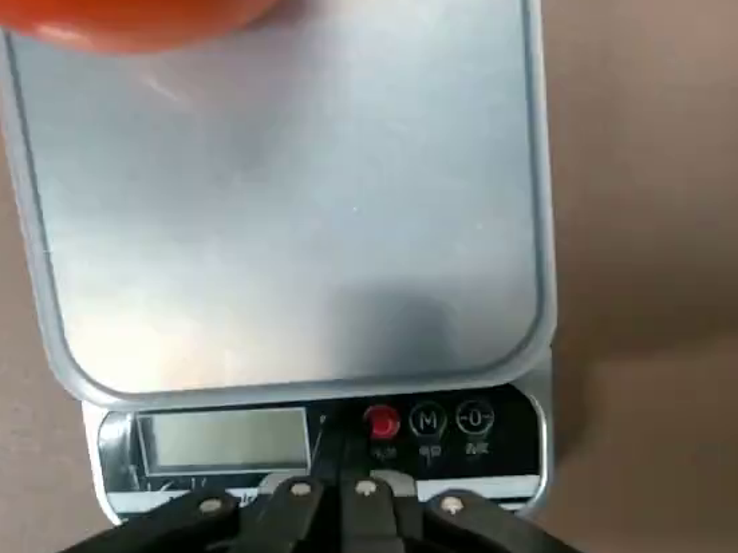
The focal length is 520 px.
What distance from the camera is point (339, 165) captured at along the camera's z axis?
0.137 metres

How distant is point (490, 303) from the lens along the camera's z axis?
139 mm

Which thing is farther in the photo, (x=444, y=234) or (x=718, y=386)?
(x=718, y=386)

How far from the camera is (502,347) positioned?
0.462 feet

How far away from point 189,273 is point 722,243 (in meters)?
0.168

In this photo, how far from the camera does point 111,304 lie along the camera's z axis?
0.145m

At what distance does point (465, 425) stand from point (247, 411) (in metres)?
0.068

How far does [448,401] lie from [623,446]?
7.0cm

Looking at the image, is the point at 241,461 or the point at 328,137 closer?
the point at 328,137

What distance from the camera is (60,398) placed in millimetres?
187

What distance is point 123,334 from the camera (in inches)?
5.74

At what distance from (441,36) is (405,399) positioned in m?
0.103

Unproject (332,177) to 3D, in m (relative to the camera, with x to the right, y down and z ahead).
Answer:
(-0.009, -0.026, 0.138)

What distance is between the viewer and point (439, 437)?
0.161 metres

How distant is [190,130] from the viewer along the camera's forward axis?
0.451ft

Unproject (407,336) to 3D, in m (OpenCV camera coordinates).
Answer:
(0.011, 0.017, 0.142)

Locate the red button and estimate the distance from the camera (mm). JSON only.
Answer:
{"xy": [382, 423], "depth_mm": 161}
